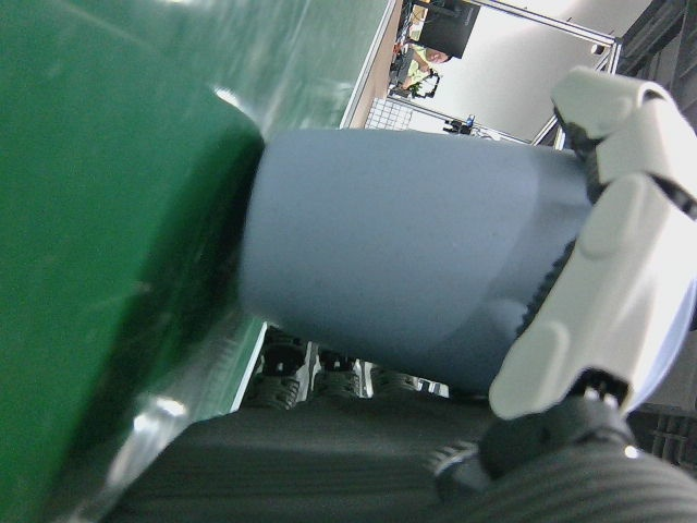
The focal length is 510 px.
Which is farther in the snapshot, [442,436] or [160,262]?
[160,262]

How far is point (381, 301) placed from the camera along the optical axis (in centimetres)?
11.1

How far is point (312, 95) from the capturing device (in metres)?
0.20

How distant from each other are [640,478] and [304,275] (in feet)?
0.25

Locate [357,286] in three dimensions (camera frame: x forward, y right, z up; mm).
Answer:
(112, 2, -5)

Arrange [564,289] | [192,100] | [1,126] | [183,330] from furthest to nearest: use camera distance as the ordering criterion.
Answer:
1. [183,330]
2. [192,100]
3. [564,289]
4. [1,126]

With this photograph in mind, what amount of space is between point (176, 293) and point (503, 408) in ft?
0.28

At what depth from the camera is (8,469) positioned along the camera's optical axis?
8.4 centimetres

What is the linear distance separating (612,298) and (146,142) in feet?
0.27

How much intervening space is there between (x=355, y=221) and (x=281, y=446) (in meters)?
0.05

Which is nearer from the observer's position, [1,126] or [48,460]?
[1,126]

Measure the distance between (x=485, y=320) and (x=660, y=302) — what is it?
0.04 metres

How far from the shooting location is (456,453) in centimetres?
8.1

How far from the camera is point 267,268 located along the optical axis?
0.12m

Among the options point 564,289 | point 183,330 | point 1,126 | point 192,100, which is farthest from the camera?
point 183,330

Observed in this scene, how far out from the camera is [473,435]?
0.09 m

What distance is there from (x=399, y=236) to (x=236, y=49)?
0.185 ft

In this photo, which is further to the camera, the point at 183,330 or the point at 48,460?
the point at 183,330

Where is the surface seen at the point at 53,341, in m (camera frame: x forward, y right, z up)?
(0.085, -0.050, -0.013)

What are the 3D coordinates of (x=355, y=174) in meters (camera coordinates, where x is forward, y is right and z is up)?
(0.113, 0.001, 0.020)

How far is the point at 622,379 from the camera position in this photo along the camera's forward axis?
73 mm

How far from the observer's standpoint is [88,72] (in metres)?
0.07

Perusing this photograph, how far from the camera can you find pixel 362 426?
3.63 inches
